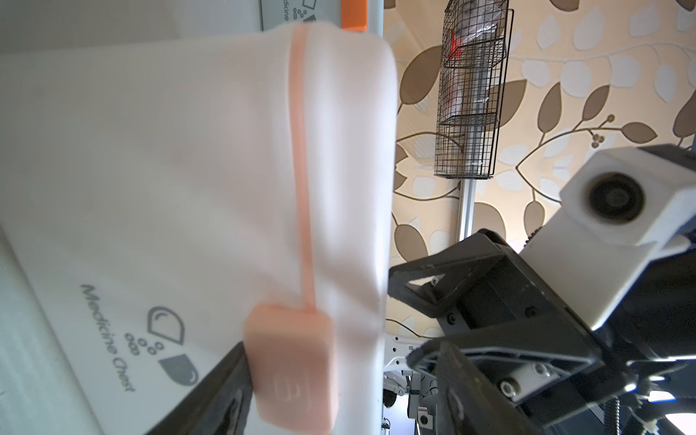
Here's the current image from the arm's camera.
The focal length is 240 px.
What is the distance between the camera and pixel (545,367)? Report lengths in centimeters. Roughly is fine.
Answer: 12 cm
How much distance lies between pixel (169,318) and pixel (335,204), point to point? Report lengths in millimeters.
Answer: 80 mm
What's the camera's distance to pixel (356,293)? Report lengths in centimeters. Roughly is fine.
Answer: 8 cm
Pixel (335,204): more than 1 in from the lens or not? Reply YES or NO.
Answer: YES
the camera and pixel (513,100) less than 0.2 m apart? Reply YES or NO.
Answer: NO
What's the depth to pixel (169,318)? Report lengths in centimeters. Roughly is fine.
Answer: 9 cm
